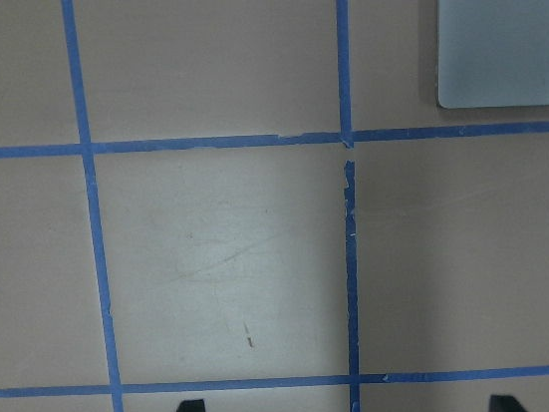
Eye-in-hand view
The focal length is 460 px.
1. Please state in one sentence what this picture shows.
The picture shows a pale, worn surface divided by a grid of blue lines, with part of a flat, grey-blue object with rounded corners at the upper right.
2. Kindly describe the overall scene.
A light greyish surface is crossed by blue lines that form large rectangular sections. A smooth, grey-blue object with a rounded corner is partly visible at the upper right, and small dark shapes appear along the bottom edge. The surface bears a few faint scuffs and a small dark mark.
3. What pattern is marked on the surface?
A grid of blue lines
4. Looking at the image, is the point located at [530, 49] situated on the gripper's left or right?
The answer is right.
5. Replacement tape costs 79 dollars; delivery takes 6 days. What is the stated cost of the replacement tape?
79 dollars
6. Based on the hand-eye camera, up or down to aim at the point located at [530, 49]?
Up in the wrist-cam view.
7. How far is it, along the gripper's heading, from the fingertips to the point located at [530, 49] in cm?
Looks like 27.1 centimetres.
